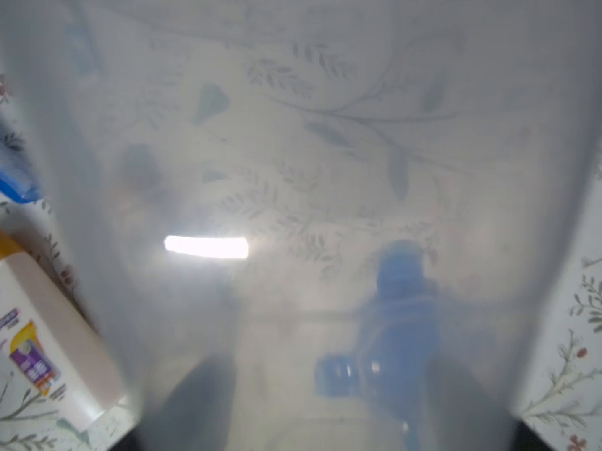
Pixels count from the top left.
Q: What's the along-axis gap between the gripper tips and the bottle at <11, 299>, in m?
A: Looks like 0.059m.
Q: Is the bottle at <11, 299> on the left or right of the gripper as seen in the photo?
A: Left, no doubt.
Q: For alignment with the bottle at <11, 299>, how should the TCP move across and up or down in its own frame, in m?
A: You'd move 0.193m left and 0.038m down.
